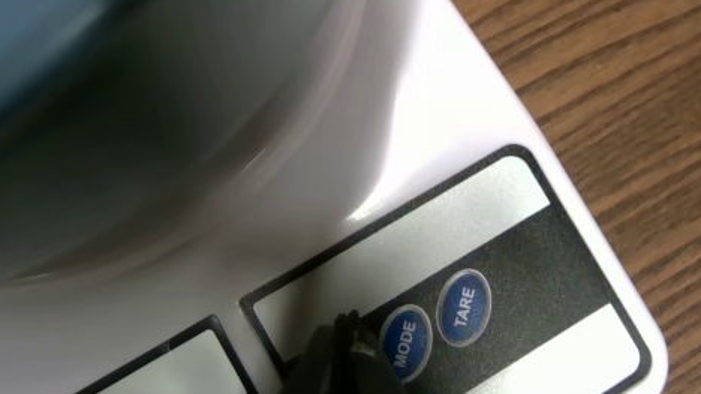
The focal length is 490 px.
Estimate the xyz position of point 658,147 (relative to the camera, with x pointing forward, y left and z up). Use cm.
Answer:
(12.4, -7.9, 1.3)

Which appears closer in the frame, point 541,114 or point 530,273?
point 530,273

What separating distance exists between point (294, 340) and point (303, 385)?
1.18 inches

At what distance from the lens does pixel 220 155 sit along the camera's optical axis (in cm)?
10.7

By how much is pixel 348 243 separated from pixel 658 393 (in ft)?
0.23

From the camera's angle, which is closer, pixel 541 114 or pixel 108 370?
pixel 108 370

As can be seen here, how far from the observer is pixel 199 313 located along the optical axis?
0.325 ft

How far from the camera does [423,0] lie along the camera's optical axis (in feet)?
0.36

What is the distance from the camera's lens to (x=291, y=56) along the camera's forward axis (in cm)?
10.8

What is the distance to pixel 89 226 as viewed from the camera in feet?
0.34

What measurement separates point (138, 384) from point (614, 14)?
0.485 feet

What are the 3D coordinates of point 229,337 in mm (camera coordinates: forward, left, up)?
(99, 24, -28)

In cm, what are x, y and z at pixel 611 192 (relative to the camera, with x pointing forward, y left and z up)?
(12.2, -6.6, 0.1)

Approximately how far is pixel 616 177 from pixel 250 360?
0.323 ft

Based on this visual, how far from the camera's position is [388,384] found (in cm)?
7.0

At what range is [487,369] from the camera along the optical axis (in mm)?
100

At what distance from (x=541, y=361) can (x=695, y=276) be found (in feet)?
0.17

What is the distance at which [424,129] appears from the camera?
0.10m

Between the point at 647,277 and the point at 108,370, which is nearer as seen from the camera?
the point at 108,370

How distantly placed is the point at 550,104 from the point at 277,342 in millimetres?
90

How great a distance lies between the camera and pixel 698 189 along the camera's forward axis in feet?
0.40
